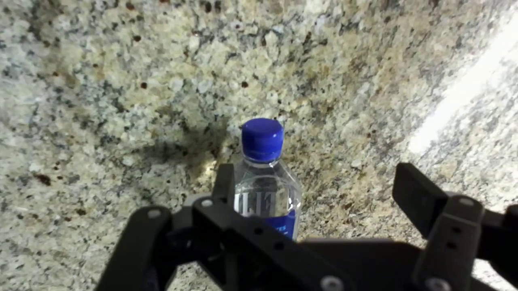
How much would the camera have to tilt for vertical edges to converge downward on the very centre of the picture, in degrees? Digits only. 30
